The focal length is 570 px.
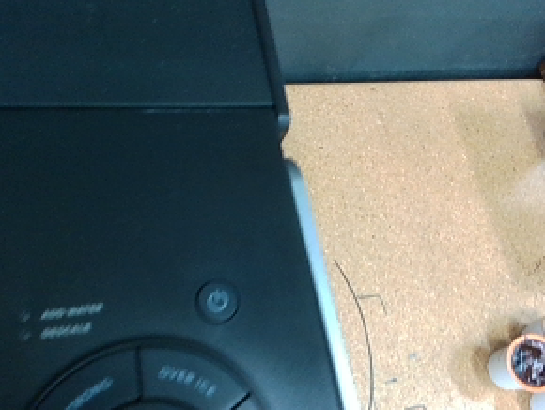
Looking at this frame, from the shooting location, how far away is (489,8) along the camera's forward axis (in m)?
0.62

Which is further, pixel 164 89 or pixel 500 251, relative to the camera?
pixel 500 251

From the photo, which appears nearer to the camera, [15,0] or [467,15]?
[15,0]

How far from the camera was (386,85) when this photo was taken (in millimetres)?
641

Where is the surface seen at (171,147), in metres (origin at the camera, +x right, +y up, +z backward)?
(-0.032, 0.018, -0.180)

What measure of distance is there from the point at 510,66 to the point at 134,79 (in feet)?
2.15

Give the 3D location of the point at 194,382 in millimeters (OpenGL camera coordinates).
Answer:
(-20, -47, -151)

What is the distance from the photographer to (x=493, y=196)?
61.6 centimetres

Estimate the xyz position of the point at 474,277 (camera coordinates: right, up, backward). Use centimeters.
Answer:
(19.8, -7.1, -56.7)

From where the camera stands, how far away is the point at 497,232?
59.8 cm

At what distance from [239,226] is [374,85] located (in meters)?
0.50

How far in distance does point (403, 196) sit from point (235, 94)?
41.4 centimetres

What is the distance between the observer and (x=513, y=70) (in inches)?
28.80

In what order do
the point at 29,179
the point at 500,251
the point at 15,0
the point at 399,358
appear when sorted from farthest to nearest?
the point at 500,251 > the point at 399,358 > the point at 15,0 > the point at 29,179

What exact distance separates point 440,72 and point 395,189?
0.636ft

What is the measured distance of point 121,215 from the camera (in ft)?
0.55

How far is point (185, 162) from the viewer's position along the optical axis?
0.18 metres

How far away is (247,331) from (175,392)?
2.5 centimetres

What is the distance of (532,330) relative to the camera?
542 millimetres

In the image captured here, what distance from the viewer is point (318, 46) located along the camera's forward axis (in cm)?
59.7

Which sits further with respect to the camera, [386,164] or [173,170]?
[386,164]

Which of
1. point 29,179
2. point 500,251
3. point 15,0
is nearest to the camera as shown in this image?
point 29,179

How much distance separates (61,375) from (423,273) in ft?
1.49
